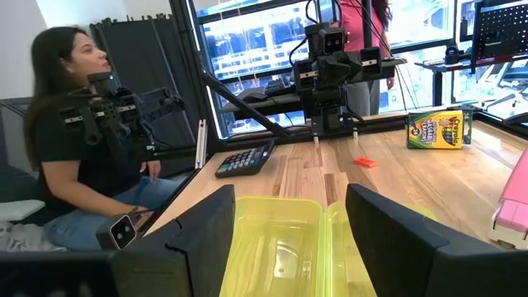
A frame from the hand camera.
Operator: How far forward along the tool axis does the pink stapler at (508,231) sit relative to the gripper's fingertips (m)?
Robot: 0.147 metres.
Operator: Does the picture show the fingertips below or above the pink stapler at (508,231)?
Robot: Above.
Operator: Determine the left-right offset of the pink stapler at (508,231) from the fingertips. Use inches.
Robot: Right by 10.0 inches.
